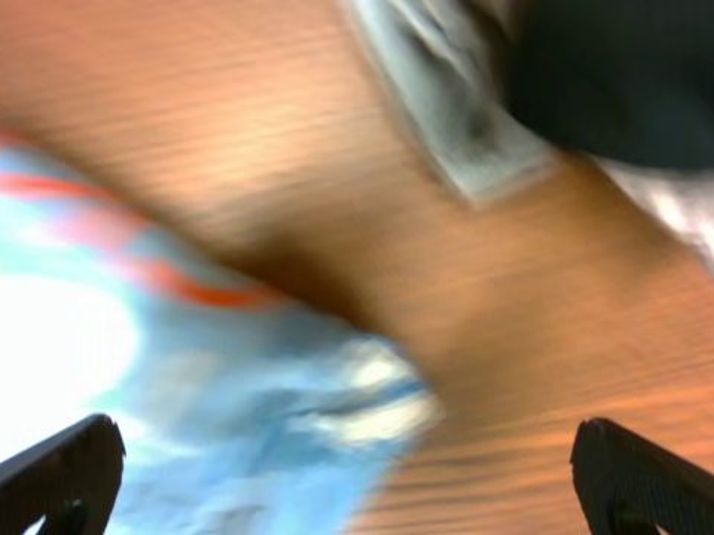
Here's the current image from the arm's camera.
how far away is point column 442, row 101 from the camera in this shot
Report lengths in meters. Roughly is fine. 0.17 meters.
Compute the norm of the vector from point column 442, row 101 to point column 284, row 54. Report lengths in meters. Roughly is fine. The distance is about 0.06 meters.
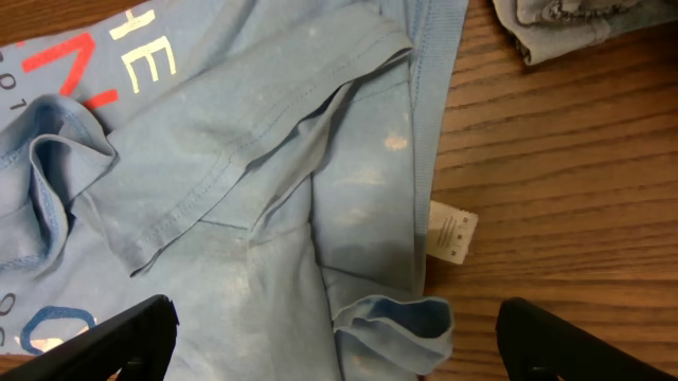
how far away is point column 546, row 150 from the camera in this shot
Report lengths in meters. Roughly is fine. 0.16 meters.
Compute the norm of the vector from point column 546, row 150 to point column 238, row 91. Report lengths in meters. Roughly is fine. The distance is about 0.15 meters.
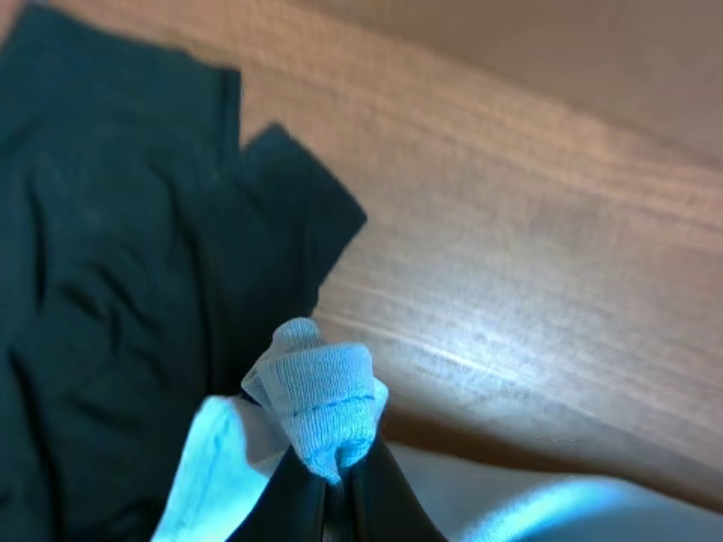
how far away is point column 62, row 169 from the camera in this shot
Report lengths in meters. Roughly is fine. 0.27 meters.
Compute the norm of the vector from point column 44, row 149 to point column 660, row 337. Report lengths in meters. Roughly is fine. The distance is about 0.38 meters.
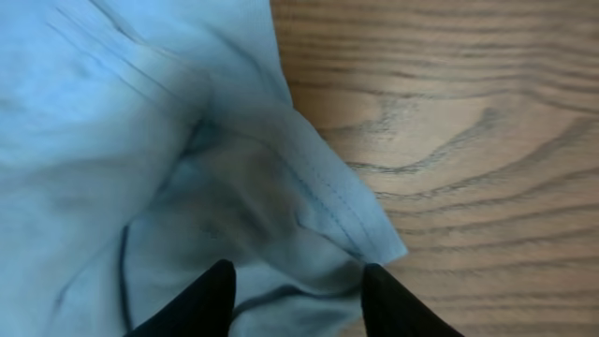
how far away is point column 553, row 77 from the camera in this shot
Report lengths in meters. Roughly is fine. 0.10 meters.
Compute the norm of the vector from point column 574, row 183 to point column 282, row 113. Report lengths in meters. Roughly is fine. The distance is about 0.10 meters.
